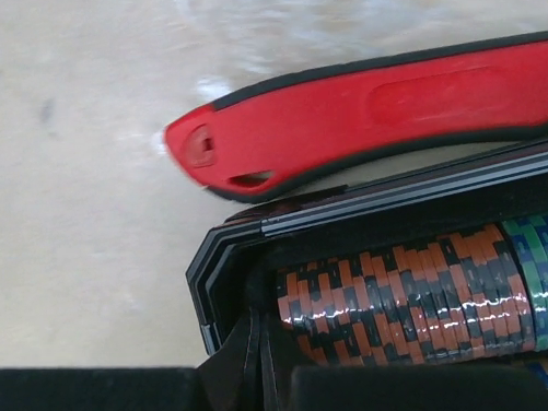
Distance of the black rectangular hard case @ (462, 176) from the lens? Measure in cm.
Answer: 12.2 centimetres
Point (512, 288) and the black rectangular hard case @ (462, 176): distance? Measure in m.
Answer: 0.030 metres
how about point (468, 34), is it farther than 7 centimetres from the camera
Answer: yes
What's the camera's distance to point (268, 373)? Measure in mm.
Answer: 100 millimetres
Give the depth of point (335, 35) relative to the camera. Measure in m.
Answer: 0.170 metres
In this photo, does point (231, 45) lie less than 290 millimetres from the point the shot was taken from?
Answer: yes
